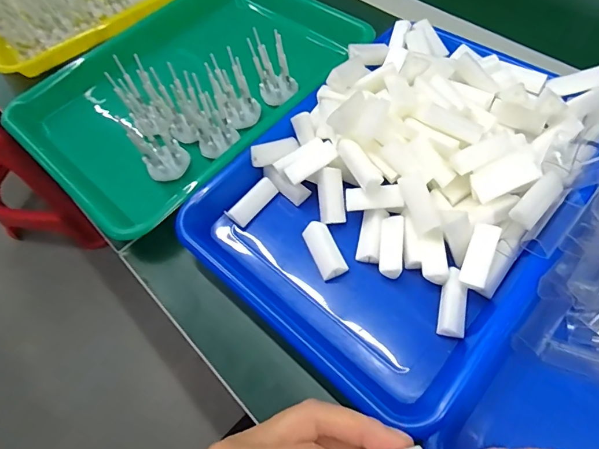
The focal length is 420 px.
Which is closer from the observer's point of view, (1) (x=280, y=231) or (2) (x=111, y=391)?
(1) (x=280, y=231)

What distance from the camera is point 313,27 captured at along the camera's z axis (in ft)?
1.942

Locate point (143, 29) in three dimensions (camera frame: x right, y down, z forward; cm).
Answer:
(-18.1, -23.1, 49.4)

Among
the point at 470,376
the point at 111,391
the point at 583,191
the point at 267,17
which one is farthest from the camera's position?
the point at 111,391

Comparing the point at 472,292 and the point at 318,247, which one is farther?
the point at 318,247

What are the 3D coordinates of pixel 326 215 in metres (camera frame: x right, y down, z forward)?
(0.024, -0.009, 0.345)

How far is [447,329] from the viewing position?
11.38 inches

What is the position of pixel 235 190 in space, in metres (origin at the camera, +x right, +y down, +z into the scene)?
(-0.054, -0.031, 0.374)

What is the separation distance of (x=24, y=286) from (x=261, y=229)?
104.6 cm

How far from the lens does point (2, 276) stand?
1.162m

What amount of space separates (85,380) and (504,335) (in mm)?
956

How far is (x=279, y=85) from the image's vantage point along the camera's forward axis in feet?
1.357

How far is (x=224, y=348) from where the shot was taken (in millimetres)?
867

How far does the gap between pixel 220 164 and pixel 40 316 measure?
0.994 m

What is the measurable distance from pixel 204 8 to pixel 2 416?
1.010 m

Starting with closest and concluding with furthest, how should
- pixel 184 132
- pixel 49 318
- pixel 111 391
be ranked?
pixel 184 132
pixel 111 391
pixel 49 318

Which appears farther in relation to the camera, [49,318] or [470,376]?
[49,318]

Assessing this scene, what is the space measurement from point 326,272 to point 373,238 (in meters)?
0.045

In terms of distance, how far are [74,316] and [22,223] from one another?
0.942 ft

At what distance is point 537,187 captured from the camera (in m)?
0.283

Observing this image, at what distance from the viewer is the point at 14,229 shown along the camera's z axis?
119.4cm

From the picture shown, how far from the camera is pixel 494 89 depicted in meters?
0.351

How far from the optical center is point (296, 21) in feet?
1.911
